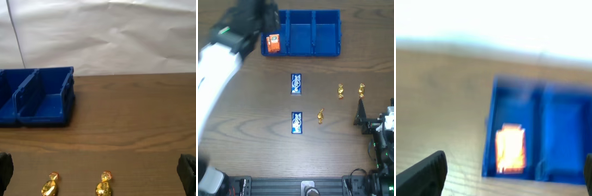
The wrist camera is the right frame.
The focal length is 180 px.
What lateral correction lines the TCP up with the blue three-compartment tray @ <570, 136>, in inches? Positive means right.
+4.8
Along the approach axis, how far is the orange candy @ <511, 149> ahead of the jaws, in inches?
8.0
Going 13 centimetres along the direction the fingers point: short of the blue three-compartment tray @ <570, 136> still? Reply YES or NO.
YES
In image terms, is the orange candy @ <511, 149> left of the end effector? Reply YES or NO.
YES
